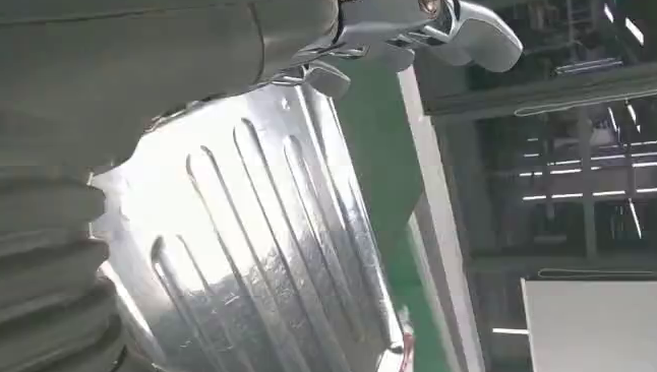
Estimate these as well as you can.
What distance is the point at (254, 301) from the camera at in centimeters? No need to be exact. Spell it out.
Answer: twenty-five centimetres
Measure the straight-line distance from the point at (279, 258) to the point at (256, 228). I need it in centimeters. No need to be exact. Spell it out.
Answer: three centimetres
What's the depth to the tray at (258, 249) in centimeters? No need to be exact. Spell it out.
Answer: twenty-five centimetres
